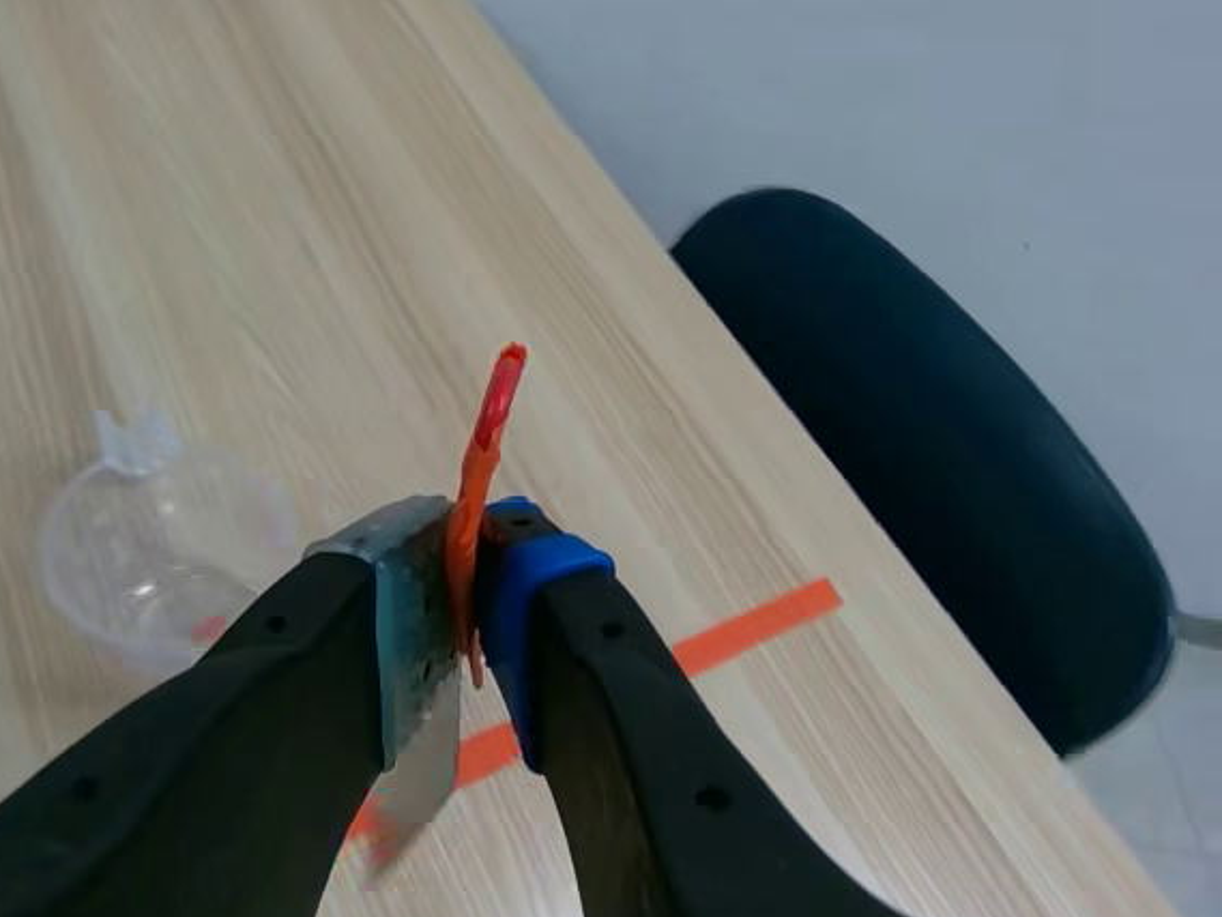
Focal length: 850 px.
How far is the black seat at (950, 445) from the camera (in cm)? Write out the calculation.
Real size: about 40.6 cm
Opposite edges: (756, 194), (1145, 697)
Apparent size = sqrt((1145 - 756)^2 + (697 - 194)^2) = 636 px
Depth = focal length * real size / apparent size = 850 * 40.6 / 636 = 54.3 cm
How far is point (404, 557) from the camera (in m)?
0.11
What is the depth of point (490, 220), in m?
0.60
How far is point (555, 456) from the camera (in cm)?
50.3
